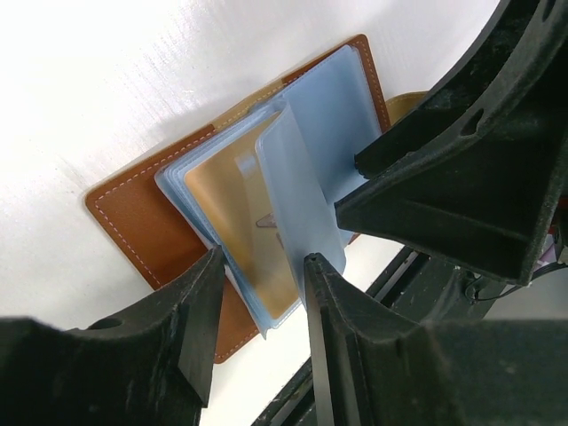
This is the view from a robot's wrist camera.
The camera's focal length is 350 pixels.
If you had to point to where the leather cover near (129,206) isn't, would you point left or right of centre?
right
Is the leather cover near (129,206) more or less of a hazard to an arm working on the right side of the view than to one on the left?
less
